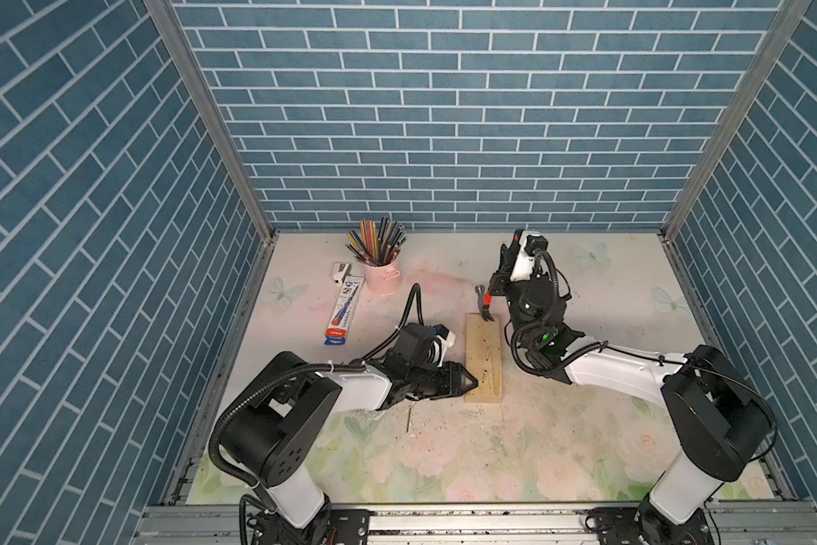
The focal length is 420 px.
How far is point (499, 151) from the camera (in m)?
1.06
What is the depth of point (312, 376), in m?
0.53
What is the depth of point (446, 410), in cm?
90.3
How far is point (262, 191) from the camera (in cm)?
116.7
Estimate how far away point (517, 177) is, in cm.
112.7
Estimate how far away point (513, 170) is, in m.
1.11
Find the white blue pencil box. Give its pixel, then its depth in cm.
(338, 327), 100.9 cm
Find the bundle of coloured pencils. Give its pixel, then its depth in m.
(372, 243), 1.044 m
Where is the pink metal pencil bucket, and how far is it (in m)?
(382, 280), 1.032 m
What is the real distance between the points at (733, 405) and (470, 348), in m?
0.55
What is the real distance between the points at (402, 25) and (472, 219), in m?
0.55
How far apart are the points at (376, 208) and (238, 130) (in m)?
0.39
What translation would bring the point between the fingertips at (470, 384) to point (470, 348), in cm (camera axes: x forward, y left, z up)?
5.1, -0.2, 6.8
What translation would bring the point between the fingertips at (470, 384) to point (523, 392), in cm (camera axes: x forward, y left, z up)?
2.6, -11.7, -2.3
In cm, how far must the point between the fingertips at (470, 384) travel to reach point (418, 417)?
12.9
